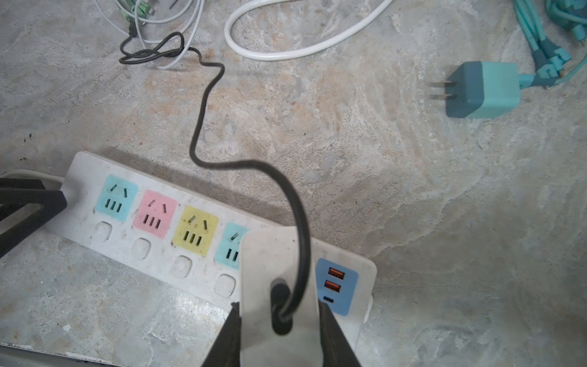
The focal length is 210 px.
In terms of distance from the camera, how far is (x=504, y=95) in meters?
0.18

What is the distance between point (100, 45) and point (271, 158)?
258 millimetres

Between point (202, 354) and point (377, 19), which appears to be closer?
point (202, 354)

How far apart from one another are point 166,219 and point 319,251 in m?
0.14

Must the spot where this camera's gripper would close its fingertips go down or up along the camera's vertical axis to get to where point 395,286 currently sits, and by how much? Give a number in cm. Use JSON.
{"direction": "down", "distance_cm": 2.6}

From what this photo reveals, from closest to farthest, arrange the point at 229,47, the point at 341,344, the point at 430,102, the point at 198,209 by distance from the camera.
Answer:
the point at 341,344, the point at 198,209, the point at 430,102, the point at 229,47

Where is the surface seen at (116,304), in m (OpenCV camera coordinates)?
(-0.171, 0.102, 0.212)

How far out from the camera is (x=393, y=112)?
21.4 cm

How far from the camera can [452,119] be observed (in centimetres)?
20.7

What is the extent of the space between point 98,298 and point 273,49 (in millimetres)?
314

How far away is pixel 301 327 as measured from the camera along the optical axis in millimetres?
80

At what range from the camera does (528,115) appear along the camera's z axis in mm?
202

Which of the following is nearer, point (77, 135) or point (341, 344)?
point (341, 344)

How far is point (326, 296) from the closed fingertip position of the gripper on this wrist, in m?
0.09

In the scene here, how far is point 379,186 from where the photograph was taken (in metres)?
0.20

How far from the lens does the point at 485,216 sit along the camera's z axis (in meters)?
0.19

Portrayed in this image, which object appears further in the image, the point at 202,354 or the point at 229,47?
the point at 229,47

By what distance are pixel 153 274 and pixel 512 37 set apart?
413 millimetres

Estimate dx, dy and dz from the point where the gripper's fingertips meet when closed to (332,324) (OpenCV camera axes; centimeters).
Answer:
(2.0, -0.6, -1.7)

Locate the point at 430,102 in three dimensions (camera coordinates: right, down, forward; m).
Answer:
(0.152, -0.092, 0.212)

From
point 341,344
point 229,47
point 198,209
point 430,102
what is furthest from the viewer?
point 229,47

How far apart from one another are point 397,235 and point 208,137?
216mm

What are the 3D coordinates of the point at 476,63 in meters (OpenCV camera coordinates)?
(0.174, -0.114, 0.186)

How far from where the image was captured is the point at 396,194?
0.20 metres

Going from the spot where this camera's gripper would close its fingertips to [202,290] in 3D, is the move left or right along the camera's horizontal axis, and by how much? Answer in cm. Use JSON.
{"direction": "left", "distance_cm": 6.7}

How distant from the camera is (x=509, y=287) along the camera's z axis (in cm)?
18.4

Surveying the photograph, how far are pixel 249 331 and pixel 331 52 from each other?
0.26 metres
